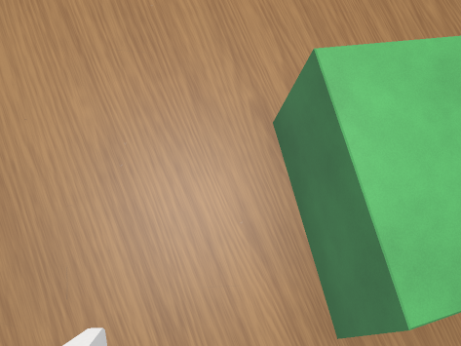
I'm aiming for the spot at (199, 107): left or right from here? Left, I think.
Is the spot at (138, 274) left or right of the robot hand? Should be left.
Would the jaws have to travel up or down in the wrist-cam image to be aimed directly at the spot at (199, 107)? Up.
